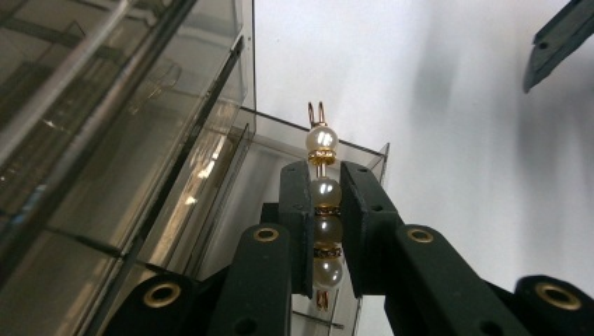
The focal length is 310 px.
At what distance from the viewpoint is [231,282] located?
0.184ft

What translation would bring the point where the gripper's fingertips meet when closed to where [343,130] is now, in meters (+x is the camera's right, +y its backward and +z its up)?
(0.017, -0.061, 0.029)

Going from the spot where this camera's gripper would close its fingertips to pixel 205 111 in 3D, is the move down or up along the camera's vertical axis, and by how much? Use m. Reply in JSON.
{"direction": "up", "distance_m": 0.025}

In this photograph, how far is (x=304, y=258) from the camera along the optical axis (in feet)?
0.26

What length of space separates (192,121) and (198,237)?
2.75 inches

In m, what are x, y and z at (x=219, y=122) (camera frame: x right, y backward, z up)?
(-0.028, -0.109, 0.016)

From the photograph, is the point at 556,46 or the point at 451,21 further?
the point at 451,21

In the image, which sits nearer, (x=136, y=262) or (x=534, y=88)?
(x=136, y=262)

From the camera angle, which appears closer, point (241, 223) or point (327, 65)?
point (241, 223)

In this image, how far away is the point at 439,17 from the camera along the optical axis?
0.22 meters

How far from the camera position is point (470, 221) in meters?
0.16

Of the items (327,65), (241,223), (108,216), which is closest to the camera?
(108,216)

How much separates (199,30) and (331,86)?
12.4cm

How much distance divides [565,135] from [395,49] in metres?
0.12

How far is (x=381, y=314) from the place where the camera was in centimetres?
13.7

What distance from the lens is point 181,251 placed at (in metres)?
0.13

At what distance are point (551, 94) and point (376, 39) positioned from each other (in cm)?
12.5

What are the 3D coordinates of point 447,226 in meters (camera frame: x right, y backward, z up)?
(0.078, -0.158, -0.030)

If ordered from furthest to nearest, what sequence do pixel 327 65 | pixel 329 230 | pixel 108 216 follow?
pixel 327 65
pixel 329 230
pixel 108 216

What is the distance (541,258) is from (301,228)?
0.499 feet

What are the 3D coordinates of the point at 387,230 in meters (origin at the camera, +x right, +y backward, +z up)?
(0.022, -0.074, -0.015)

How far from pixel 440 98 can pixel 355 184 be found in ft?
0.45

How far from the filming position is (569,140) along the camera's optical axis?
0.626 feet

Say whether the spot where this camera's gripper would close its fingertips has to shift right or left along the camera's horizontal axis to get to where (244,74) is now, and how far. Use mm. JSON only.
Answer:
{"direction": "left", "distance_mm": 30}

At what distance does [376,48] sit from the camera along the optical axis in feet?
0.67

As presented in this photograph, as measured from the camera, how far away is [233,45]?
10.1 cm

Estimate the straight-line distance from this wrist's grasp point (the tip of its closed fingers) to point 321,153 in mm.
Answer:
19
